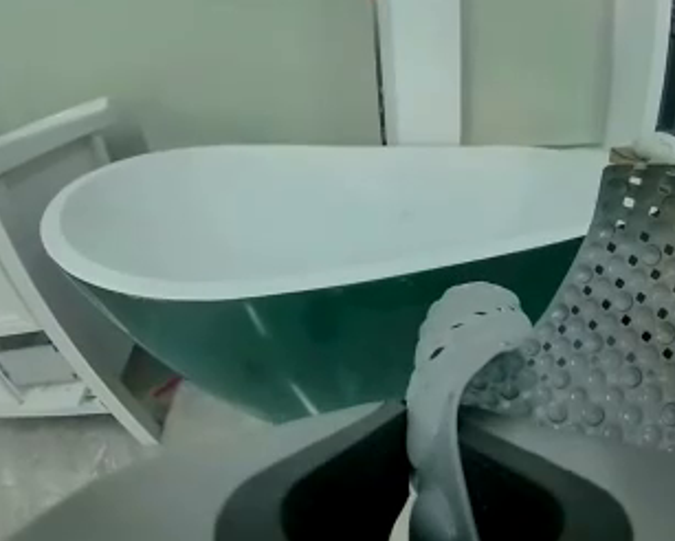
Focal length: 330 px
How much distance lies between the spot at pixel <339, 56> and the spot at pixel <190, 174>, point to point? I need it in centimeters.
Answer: 57.7 cm
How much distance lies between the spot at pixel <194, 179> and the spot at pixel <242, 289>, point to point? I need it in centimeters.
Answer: 58.7 cm
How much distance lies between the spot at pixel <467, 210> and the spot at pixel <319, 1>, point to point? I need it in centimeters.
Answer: 78.6 cm
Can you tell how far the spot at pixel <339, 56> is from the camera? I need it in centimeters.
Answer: 92.5 cm
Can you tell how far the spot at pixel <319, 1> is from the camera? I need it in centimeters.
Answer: 82.9 cm
